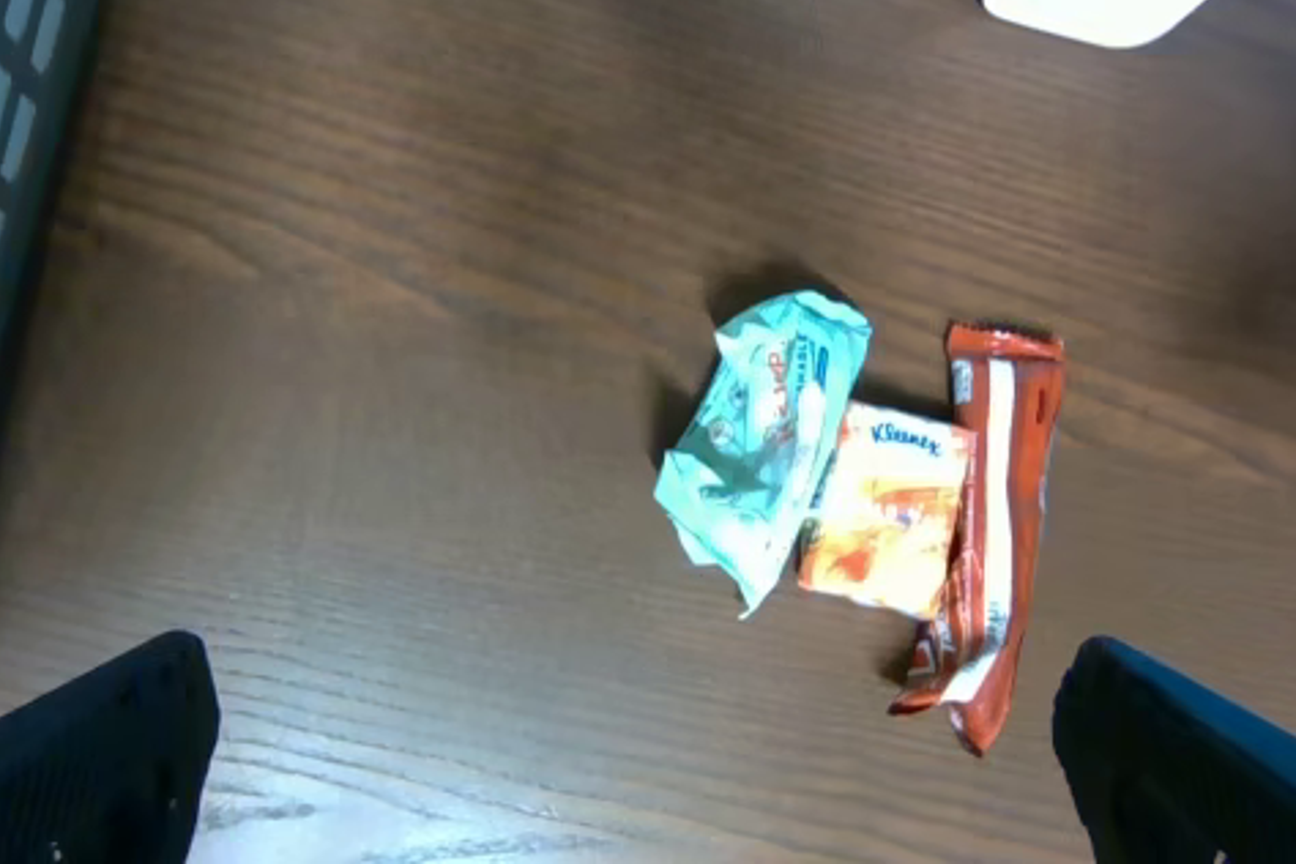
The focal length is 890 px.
Q: Would a gripper nudging the orange packet at [1010, 362] straight to the image's closest side edge push it right or left?
A: right
Q: Suppose the orange packet at [1010, 362] and the teal packet at [742, 468] swapped spots. In the image, which side of the teal packet at [742, 468] would the orange packet at [1010, 362] then be on: right or left?
A: left
